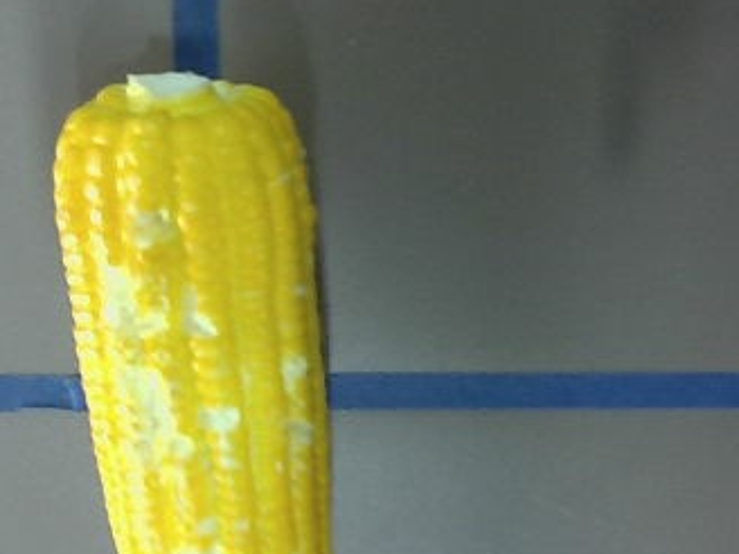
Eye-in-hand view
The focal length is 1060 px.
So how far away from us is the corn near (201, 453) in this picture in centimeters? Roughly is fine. 22 centimeters
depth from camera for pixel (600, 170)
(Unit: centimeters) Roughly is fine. 26 centimeters
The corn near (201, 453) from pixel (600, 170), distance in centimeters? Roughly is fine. 12 centimeters
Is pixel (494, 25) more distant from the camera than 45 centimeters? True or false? False
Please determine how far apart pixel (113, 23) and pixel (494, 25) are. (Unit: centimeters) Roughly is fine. 9 centimeters
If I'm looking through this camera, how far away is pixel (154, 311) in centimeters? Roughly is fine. 21 centimeters
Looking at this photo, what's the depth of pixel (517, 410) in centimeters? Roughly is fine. 29 centimeters
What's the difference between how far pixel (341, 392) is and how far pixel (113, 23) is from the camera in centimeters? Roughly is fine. 4 centimeters
